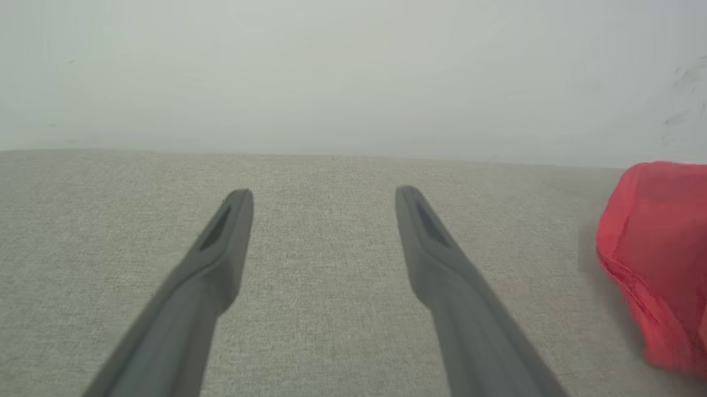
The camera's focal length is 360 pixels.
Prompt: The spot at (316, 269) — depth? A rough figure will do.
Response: 0.26 m

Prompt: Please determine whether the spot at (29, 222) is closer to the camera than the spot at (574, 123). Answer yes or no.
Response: yes

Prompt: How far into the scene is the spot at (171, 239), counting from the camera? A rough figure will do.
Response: 0.27 m

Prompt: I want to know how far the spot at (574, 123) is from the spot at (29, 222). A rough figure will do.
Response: 0.79 m

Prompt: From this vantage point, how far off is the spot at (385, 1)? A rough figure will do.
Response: 0.51 m

